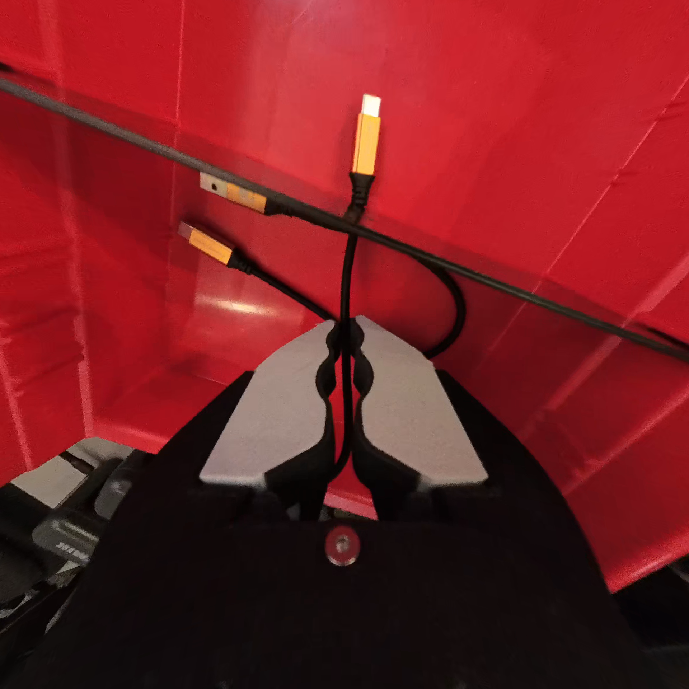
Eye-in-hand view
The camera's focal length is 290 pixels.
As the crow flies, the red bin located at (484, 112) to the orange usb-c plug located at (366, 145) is 50 mm.
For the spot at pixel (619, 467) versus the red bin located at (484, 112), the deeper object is the red bin located at (484, 112).
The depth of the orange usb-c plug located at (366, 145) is 114 mm.
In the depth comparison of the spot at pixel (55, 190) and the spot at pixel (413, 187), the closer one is the spot at pixel (55, 190).
